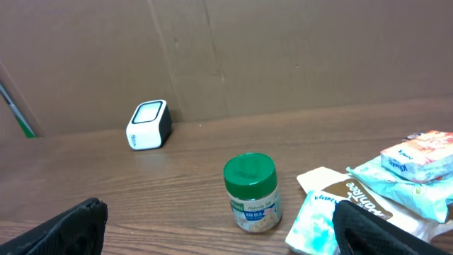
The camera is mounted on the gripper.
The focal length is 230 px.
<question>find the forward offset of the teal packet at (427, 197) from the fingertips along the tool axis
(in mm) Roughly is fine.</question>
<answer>98 mm</answer>
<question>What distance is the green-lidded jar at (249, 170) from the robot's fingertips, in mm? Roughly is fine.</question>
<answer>189 mm</answer>
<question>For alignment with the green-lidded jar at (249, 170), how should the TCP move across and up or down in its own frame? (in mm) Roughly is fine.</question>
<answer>30 mm to the right / 94 mm down</answer>
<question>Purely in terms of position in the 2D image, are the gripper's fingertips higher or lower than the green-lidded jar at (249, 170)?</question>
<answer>lower</answer>
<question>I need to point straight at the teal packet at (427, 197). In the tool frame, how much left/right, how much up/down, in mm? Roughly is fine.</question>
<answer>192 mm to the right / 80 mm down</answer>
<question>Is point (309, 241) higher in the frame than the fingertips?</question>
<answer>no</answer>
